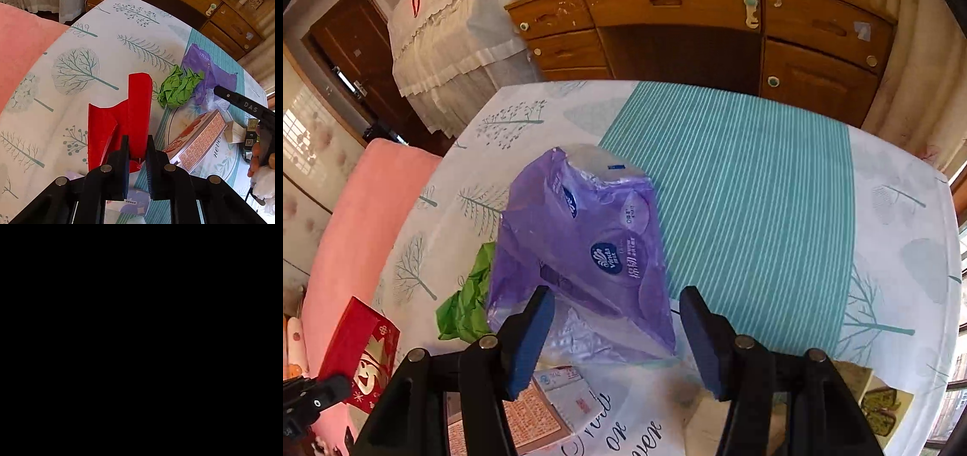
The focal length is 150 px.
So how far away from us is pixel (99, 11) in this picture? ~28.1 centimetres
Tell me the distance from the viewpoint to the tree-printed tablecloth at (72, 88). ~21.4 centimetres
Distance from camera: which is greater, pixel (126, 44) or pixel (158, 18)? pixel (158, 18)
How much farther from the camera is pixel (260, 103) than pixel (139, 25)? ~7.1 centimetres
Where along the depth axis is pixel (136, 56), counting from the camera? ~26.7 centimetres
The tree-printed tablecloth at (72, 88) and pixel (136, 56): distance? ~13.4 centimetres
